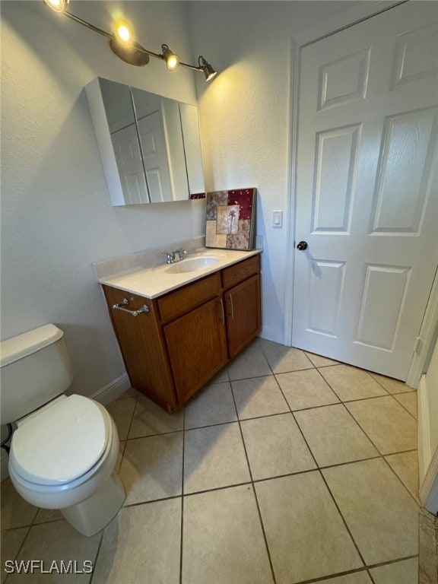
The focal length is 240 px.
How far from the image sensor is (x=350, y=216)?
55.9 inches

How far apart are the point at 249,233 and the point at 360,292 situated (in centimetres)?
85

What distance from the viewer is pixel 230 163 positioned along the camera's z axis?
176 cm

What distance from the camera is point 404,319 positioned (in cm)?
144

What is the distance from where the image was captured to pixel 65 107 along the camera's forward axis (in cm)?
118

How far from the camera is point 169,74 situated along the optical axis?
1.57 metres

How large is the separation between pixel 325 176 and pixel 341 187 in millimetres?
113

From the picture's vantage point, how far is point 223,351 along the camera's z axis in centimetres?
167

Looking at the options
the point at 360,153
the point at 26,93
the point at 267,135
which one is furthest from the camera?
the point at 267,135

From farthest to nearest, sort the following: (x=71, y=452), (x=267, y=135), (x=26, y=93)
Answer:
(x=267, y=135) > (x=26, y=93) > (x=71, y=452)

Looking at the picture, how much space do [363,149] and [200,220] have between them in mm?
1182

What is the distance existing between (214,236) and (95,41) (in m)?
1.27

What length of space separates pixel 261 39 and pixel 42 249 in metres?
1.73

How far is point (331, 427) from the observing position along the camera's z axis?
4.32 ft

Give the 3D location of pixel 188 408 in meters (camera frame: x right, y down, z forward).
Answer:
(-0.20, 0.75, 1.52)

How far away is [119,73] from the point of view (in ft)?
4.41

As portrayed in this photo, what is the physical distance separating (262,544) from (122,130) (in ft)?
6.68

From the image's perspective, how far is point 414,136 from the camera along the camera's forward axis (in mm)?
1153

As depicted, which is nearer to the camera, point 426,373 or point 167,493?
point 167,493

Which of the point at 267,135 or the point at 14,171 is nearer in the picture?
the point at 14,171

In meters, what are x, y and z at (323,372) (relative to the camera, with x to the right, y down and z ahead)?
(0.76, 0.58, 1.71)

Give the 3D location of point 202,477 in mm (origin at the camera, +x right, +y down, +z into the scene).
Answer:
(-79, 898, 1138)

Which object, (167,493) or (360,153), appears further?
(360,153)
